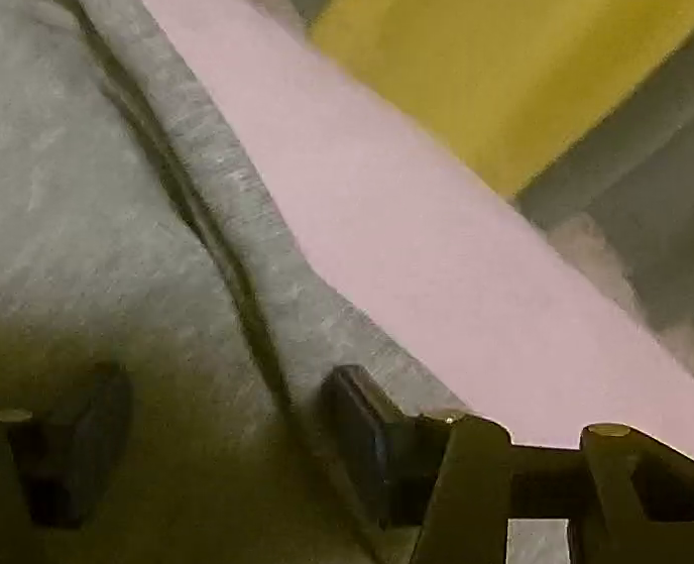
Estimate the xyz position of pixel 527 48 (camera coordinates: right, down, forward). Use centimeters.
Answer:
(22.3, -27.3, 85.6)

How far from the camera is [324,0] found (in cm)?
91.7

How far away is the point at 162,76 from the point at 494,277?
14.4 cm

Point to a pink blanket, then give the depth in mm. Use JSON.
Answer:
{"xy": [326, 160], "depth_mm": 238}

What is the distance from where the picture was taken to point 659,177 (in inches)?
38.24

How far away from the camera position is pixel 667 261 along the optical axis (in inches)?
42.19

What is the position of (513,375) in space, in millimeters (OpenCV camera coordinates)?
(55, 31, 243)

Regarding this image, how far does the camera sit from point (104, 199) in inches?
6.44

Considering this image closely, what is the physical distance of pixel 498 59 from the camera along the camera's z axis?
87.9cm

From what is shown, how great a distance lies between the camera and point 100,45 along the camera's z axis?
17.6 cm

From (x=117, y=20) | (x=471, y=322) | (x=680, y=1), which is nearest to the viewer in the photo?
(x=117, y=20)

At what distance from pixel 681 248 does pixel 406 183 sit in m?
0.92

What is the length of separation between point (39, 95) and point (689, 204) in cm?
99.6

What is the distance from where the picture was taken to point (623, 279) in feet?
3.67

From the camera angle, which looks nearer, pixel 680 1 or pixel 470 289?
pixel 470 289

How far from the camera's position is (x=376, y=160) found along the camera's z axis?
0.855 ft

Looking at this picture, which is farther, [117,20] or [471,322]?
[471,322]

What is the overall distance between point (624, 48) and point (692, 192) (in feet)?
0.88
